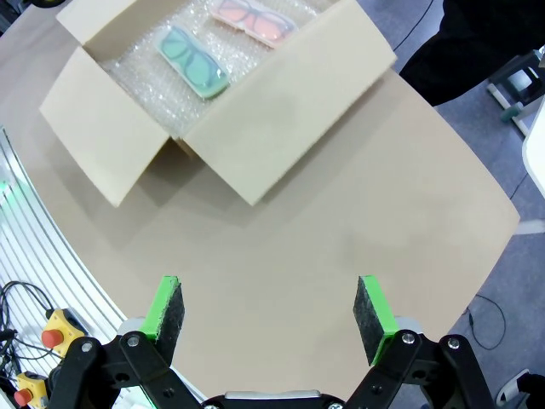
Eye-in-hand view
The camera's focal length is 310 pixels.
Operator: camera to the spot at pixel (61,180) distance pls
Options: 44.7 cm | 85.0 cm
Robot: 44.7 cm
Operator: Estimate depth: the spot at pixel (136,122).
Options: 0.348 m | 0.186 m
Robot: 0.348 m
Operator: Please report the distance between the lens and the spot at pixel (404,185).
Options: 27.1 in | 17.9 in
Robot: 17.9 in
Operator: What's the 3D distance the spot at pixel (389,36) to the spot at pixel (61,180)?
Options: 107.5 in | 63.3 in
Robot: 63.3 in
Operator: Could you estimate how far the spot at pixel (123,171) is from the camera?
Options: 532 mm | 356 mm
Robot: 356 mm
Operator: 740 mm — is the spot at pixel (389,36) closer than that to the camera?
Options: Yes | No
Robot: No
